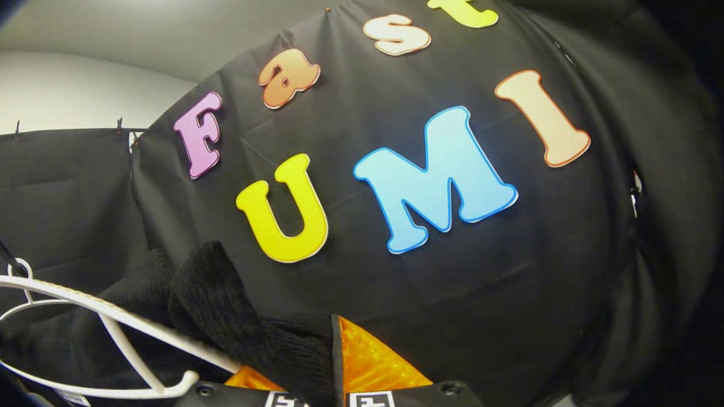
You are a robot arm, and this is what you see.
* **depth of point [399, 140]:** 660 mm
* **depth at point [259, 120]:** 815 mm
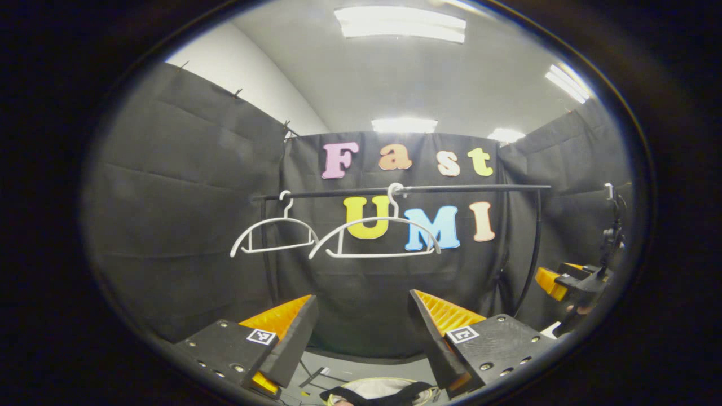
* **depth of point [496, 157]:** 674 mm
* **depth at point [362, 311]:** 643 mm
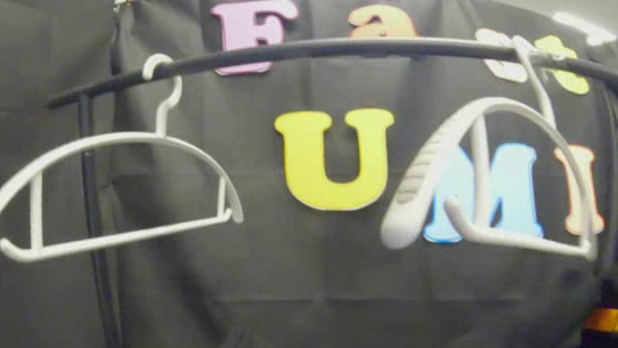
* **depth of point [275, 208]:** 977 mm
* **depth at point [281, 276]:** 940 mm
